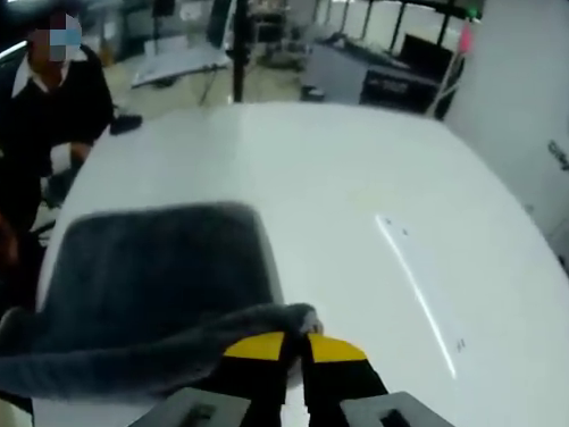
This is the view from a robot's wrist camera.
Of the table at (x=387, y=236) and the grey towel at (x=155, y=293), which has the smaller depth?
The grey towel
